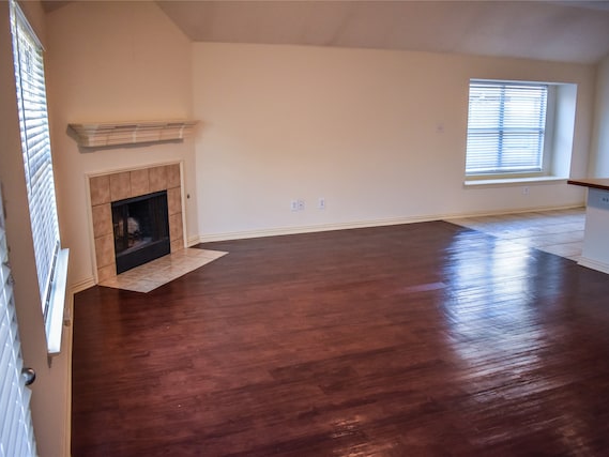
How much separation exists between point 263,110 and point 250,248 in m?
1.51

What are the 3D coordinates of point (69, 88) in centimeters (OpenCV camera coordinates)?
(-178, -106, 381)

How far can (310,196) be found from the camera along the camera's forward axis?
19.5 ft

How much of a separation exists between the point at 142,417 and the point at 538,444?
1767 mm

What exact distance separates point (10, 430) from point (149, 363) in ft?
6.17

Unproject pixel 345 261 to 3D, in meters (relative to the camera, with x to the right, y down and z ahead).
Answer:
(0.39, 0.32, 4.86)

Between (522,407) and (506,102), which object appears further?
(506,102)

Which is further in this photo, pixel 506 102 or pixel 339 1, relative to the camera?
pixel 506 102

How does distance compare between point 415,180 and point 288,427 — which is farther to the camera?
point 415,180

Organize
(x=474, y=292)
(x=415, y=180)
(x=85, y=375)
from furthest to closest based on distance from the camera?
(x=415, y=180)
(x=474, y=292)
(x=85, y=375)

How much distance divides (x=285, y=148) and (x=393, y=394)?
11.9 feet

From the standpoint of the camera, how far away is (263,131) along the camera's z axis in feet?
18.3

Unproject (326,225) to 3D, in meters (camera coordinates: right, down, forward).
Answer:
(0.27, -0.04, 6.11)

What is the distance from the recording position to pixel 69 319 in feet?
9.80

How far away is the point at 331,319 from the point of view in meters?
3.50

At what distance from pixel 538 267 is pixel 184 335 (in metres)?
3.30

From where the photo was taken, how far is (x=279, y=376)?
2.75 m

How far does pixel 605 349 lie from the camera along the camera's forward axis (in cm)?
312

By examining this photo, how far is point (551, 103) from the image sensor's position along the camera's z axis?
299 inches

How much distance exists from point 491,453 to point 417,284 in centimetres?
213

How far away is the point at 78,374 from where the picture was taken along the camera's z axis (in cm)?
273

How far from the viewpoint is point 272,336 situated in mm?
3226

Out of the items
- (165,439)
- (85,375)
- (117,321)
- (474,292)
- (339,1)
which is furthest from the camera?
(339,1)
